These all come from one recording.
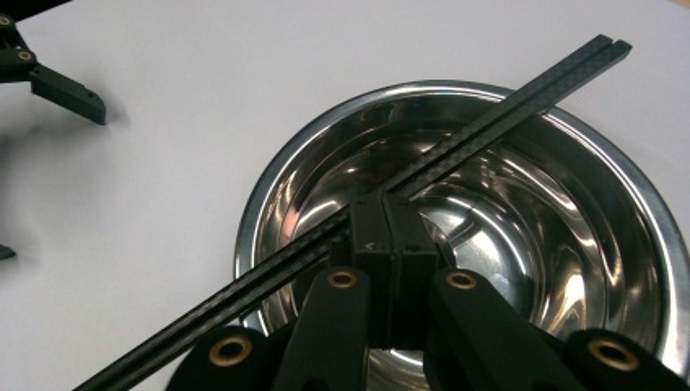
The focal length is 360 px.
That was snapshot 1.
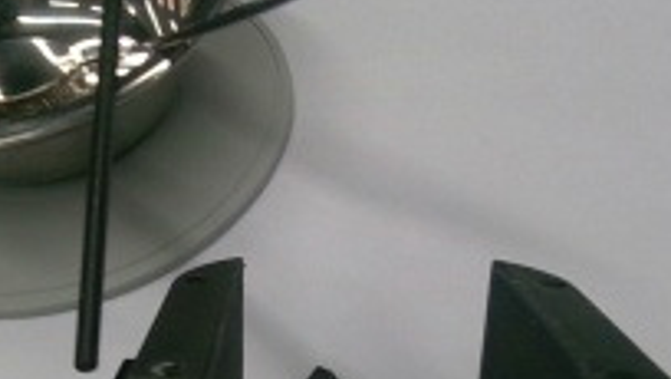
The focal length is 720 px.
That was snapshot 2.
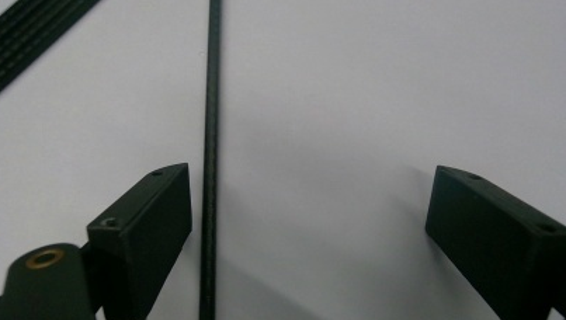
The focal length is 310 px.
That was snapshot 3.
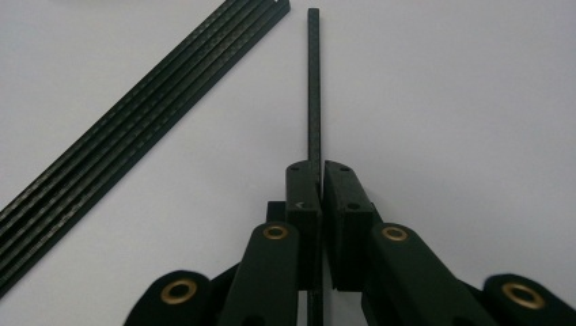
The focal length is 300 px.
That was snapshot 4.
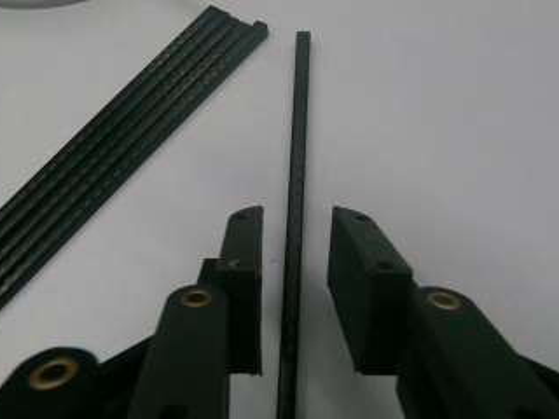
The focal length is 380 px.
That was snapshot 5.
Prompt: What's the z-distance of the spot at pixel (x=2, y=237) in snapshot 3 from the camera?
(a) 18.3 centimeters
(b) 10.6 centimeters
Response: b

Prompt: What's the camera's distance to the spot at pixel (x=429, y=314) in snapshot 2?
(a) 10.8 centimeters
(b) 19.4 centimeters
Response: b

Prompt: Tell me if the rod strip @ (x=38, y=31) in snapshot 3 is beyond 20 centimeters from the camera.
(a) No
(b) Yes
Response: a

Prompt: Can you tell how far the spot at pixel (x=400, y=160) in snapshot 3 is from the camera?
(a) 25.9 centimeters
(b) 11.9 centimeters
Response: b

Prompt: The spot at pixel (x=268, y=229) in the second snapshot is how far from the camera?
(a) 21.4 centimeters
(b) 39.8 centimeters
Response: a

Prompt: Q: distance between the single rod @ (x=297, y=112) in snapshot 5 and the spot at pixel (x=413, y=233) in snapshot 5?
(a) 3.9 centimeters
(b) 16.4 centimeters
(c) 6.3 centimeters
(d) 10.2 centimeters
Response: c

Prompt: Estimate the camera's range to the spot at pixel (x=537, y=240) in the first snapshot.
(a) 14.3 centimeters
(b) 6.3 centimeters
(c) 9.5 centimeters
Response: a

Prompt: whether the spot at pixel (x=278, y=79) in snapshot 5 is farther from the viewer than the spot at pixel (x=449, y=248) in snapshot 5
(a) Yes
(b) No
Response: a

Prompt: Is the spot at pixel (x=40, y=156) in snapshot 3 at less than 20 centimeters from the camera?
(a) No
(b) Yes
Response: b

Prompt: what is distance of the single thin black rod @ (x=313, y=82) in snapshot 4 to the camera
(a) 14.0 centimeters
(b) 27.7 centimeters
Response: a

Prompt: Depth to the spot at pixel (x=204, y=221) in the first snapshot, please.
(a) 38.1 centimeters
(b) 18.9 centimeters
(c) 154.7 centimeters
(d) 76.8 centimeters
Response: b

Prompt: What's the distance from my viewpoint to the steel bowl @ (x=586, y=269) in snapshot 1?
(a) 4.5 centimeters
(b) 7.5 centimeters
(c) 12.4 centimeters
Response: c

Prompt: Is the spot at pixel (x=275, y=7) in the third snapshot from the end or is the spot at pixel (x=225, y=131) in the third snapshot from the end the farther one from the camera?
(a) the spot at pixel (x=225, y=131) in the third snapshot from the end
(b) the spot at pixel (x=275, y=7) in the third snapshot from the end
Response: b

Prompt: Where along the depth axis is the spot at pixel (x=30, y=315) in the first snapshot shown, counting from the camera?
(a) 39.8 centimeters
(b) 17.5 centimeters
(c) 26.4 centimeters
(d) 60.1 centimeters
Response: b

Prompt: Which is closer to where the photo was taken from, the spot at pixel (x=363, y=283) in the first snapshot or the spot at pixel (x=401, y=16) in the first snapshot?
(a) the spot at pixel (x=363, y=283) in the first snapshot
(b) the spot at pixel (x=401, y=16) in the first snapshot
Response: a

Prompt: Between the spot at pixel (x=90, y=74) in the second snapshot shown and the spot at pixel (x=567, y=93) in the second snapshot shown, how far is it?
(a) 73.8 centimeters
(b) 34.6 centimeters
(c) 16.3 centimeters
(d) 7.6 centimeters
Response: c

